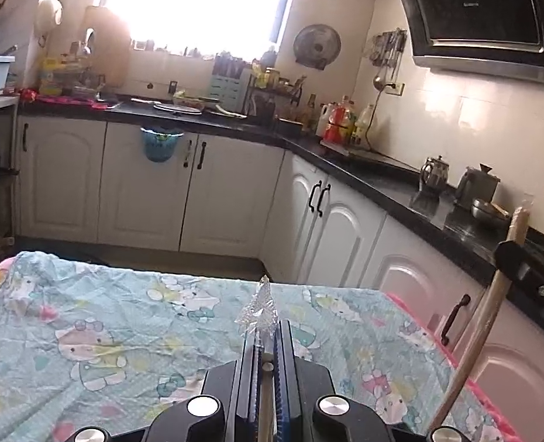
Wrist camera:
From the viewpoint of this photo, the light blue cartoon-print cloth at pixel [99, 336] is 42 centimeters away.
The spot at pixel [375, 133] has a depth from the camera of 193 centimeters.
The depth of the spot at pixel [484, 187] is 111 centimeters.
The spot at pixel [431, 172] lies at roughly 120 centimeters from the camera.
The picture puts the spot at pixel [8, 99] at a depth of 109 centimeters.
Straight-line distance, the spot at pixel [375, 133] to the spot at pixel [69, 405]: 194 centimeters.
